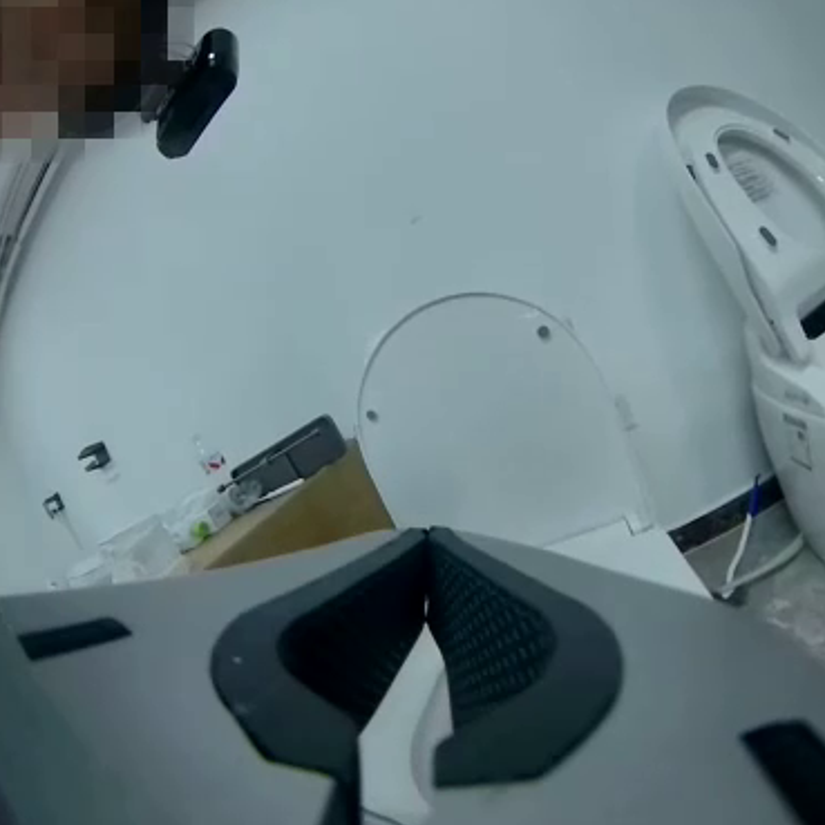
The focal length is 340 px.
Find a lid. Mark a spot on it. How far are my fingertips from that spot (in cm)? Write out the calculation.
Where the fingertips would meet: at (418, 523), depth ≈ 10.7 cm
Lid: at (488, 421), depth ≈ 46.2 cm
Ahead = object depth − fingertip depth = 46.2 − 10.7 = 35.5 cm
Right of the fingertips ≈ 7.5 cm
Down from the fingertips ≈ 2.6 cm
Distance = √(ahead² + right² + down²) = √(35.5² + 7.5² + 2.6²) = 36.4 cm
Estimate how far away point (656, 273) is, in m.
0.668
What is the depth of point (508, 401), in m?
0.453
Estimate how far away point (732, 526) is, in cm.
69.2
